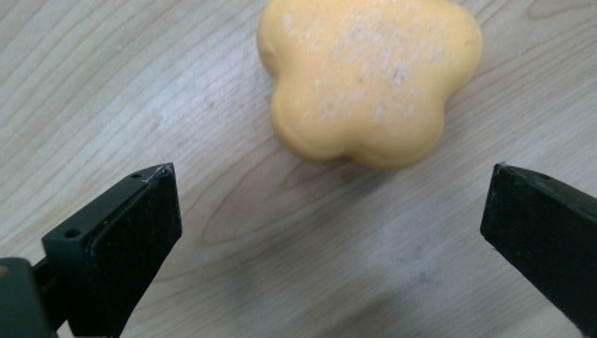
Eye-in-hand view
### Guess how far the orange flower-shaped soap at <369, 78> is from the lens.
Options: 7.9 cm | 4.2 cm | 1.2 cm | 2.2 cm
7.9 cm

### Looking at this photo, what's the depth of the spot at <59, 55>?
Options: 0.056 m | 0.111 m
0.111 m

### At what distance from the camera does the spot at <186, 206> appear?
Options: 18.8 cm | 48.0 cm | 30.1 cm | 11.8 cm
11.8 cm

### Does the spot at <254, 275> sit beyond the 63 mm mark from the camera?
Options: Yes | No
Yes

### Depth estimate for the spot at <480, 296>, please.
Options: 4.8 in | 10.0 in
4.8 in

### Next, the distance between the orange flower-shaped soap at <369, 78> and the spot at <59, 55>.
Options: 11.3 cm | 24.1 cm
11.3 cm

